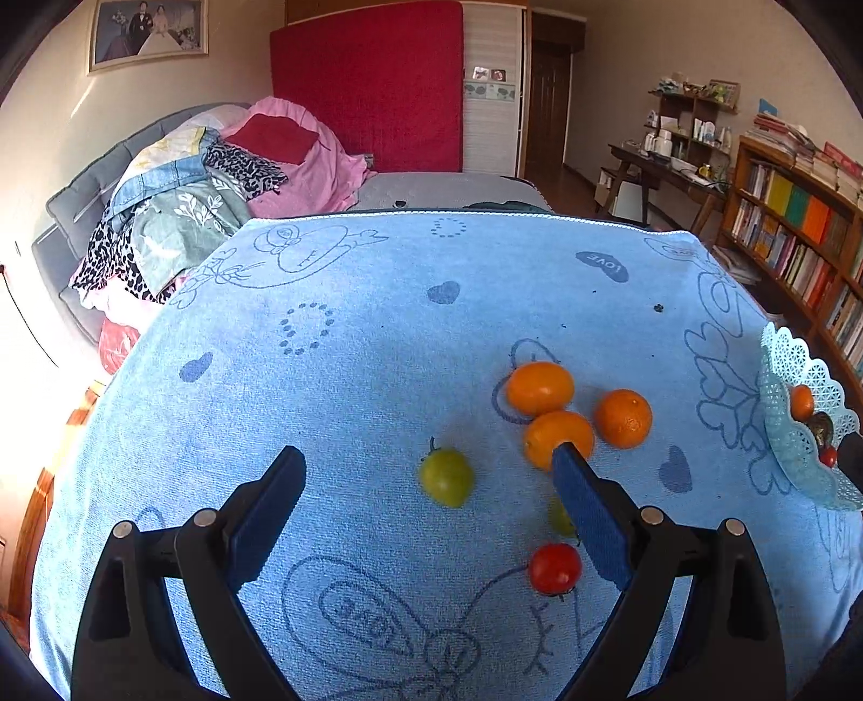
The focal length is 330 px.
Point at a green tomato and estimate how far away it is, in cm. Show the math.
Position in the image: (446, 478)
Opposite edges: (433, 501), (458, 450)
Size in the image = √((458 − 433)² + (501 − 450)²) = 57 px
Real size ≈ 3.0 cm
Depth = focal length × real size / size in the image = 330 × 3.0 / 57 = 17.4 cm
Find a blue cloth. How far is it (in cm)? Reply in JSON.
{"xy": [378, 302], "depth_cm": 29.5}
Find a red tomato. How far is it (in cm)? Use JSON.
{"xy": [554, 568], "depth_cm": 12.4}
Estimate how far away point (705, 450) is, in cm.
17.8
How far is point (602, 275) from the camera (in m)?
0.340
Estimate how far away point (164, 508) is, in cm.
14.6
